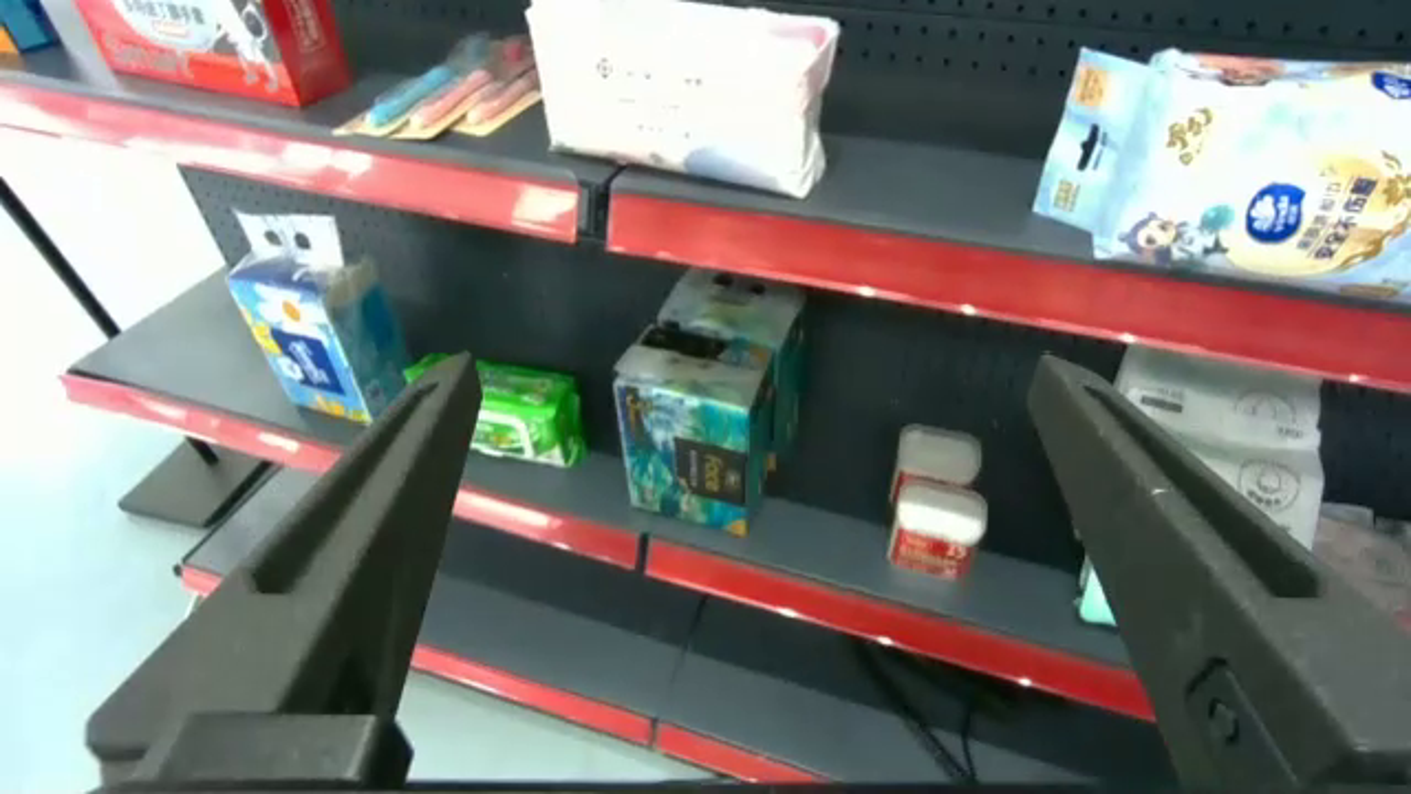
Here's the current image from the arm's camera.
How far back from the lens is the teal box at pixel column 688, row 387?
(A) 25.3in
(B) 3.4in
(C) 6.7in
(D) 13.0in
A
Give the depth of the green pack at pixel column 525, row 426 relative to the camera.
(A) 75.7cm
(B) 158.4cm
A
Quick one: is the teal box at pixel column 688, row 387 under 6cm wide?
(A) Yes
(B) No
B
